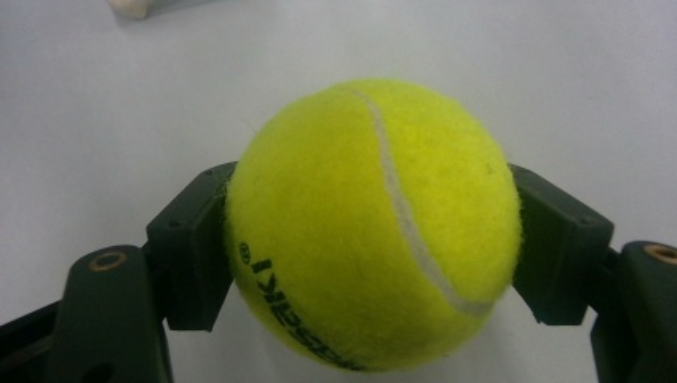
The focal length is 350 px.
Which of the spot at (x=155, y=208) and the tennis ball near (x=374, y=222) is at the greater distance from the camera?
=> the spot at (x=155, y=208)
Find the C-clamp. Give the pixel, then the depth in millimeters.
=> I can't tell, because I don't see any C-clamp.
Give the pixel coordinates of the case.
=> I don't see the case anywhere in the frame.
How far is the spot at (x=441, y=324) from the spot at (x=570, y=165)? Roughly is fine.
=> 93mm
